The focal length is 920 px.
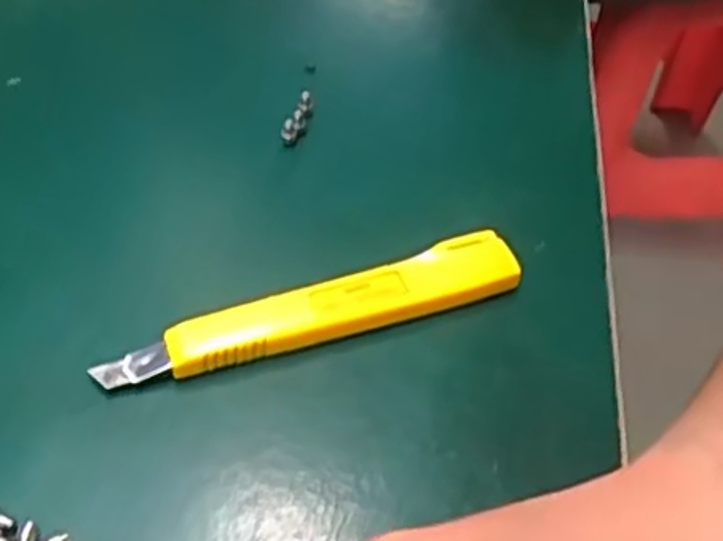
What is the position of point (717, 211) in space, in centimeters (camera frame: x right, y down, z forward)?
(47.1, -7.9, 124.2)

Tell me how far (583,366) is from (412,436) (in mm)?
59

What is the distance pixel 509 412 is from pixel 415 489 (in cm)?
3.7

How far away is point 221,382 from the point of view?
276 millimetres

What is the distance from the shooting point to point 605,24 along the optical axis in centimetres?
101.7

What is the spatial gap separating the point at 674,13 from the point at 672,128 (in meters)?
0.61

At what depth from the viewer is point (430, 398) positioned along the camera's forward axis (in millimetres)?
276

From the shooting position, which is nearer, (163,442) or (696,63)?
(163,442)

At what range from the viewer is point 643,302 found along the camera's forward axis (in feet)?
4.28

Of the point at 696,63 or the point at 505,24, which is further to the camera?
the point at 696,63

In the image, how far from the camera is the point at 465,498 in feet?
0.85

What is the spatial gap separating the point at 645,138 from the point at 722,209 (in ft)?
1.44

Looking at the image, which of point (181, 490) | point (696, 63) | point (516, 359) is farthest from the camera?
point (696, 63)

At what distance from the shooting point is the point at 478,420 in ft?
0.89

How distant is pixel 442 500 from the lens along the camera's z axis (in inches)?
10.17

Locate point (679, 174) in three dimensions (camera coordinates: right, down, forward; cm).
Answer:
(40.7, -12.4, 119.9)

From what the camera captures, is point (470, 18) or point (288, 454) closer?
point (288, 454)

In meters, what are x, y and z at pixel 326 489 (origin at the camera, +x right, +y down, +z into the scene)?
(-0.010, 0.060, 0.256)

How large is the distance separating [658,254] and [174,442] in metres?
1.09

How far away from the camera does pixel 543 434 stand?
10.63 inches

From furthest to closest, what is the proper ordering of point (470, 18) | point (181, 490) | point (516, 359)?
point (470, 18)
point (516, 359)
point (181, 490)

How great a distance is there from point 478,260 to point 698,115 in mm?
1398

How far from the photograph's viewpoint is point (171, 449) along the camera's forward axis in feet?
0.87
